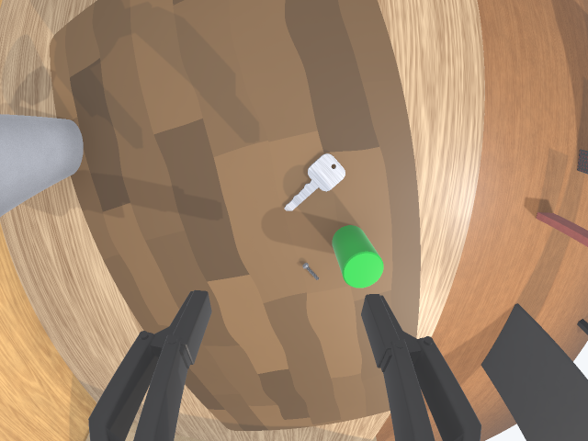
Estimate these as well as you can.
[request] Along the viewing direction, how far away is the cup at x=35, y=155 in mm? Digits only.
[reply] 118
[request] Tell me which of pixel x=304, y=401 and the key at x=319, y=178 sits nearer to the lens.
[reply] key at x=319, y=178
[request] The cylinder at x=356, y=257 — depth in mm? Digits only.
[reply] 167
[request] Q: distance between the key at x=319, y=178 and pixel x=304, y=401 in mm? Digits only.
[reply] 323
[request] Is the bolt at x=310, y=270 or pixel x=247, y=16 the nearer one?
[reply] pixel x=247, y=16
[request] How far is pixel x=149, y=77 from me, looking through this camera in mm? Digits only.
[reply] 167
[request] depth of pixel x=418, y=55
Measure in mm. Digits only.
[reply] 166
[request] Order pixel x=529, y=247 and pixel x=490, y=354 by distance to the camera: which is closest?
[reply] pixel x=529, y=247
